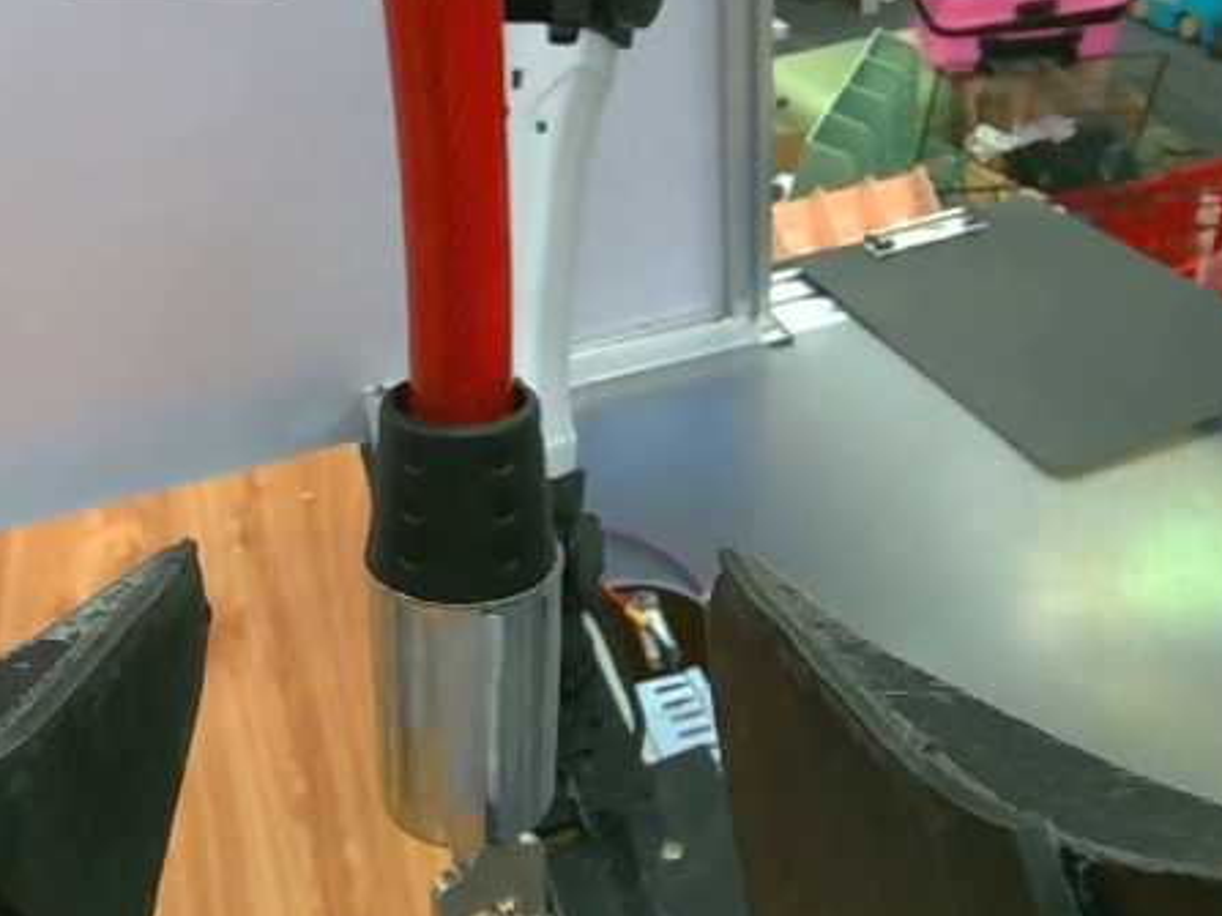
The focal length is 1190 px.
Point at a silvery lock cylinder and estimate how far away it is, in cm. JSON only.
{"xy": [460, 504], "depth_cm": 13.5}
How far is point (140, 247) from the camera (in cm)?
76.6
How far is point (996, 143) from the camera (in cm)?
240.3
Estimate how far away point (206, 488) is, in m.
0.804
